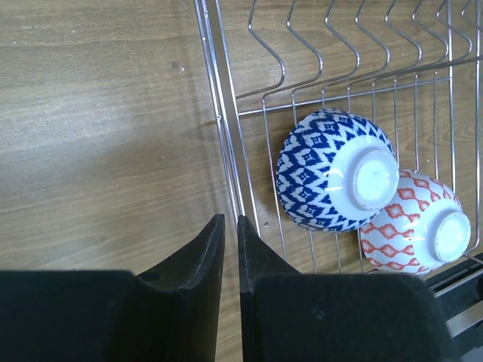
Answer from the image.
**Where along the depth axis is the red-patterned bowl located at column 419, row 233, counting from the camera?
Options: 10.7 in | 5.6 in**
10.7 in

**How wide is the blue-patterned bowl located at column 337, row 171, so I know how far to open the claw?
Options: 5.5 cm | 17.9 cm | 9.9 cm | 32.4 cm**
9.9 cm

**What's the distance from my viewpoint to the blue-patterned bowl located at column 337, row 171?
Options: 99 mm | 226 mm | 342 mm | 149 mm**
226 mm

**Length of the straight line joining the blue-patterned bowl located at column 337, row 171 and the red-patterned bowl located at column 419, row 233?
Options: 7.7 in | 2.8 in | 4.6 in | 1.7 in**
4.6 in

